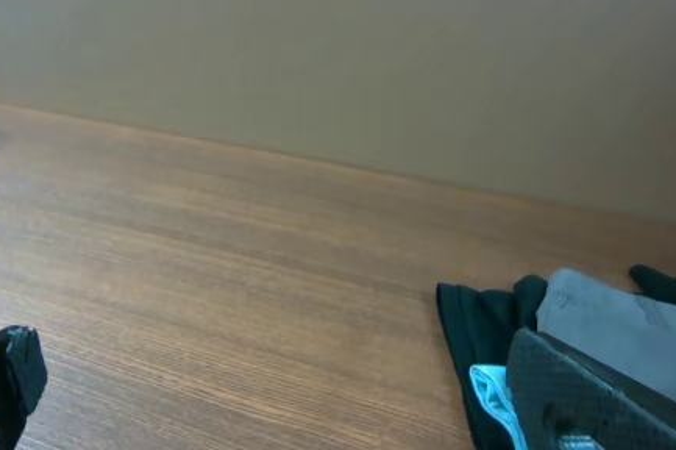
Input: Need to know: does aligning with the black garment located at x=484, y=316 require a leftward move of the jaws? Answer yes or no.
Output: no
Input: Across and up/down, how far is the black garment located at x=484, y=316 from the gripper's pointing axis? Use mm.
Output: 153 mm to the right; 184 mm down.
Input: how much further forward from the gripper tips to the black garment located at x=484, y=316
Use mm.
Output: Approximately 223 mm.
